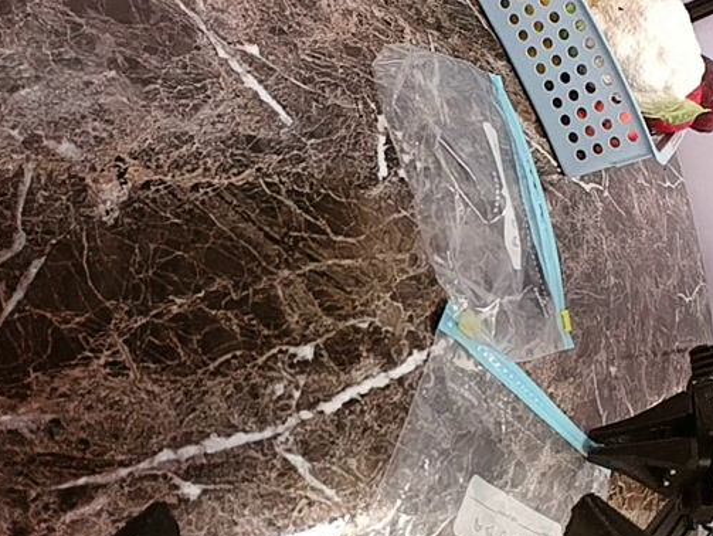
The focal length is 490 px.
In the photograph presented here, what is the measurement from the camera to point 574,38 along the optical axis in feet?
0.995

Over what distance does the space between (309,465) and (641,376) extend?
1.173 ft

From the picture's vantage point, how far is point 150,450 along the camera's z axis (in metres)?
0.149

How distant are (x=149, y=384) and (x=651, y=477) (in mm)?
329

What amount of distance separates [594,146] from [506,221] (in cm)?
13.7

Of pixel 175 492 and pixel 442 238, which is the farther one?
pixel 442 238

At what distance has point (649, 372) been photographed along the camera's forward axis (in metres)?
0.413

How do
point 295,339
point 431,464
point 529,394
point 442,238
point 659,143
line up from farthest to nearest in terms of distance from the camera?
1. point 659,143
2. point 529,394
3. point 442,238
4. point 431,464
5. point 295,339

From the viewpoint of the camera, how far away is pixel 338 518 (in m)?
0.185

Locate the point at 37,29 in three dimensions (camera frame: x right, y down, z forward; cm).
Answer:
(-12.7, -9.5, 14.8)

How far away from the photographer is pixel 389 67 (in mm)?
254

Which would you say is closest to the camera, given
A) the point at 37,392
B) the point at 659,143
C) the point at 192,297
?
the point at 37,392

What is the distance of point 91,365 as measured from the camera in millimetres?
144

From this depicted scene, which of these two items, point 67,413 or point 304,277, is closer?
point 67,413

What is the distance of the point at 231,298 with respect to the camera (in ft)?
0.592

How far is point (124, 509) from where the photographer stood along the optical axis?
5.41 inches

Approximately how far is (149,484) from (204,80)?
16.1 cm

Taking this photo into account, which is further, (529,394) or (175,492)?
(529,394)

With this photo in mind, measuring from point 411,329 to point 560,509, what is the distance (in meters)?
0.180

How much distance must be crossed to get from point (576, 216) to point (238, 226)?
0.942 feet

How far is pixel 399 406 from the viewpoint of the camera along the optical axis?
217 mm

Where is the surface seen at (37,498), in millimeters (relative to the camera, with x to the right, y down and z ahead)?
(-103, 74, 121)

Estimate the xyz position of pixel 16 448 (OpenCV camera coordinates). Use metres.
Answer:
(-0.109, 0.057, 0.121)
